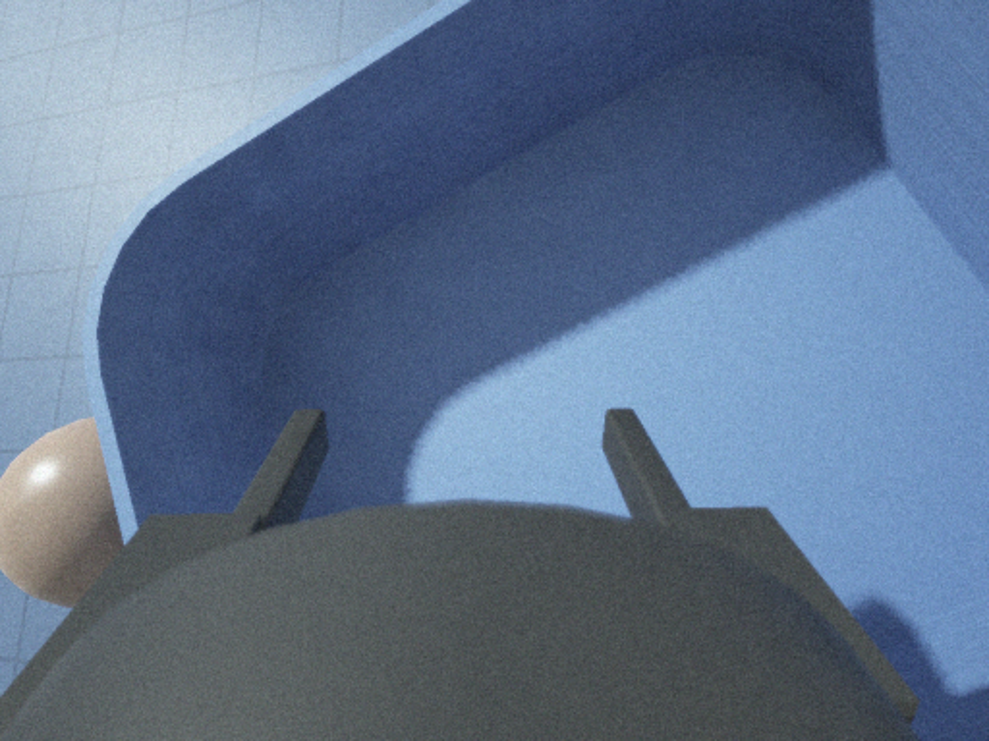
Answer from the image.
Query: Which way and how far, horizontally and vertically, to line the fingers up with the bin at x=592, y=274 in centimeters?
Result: Right: 4.6 centimeters, up: 1.4 centimeters.
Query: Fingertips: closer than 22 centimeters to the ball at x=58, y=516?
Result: Yep.
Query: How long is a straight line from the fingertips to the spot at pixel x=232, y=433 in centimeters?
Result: Roughly 11.3 centimeters.
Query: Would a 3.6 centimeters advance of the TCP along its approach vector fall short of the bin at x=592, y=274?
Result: Yep.
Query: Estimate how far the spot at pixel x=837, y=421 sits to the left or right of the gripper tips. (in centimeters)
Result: Right: 11.5 centimeters.
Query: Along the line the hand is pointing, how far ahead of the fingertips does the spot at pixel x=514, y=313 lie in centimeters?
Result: Roughly 8.7 centimeters.
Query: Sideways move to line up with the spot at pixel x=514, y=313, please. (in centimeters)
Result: Right: 1.8 centimeters.
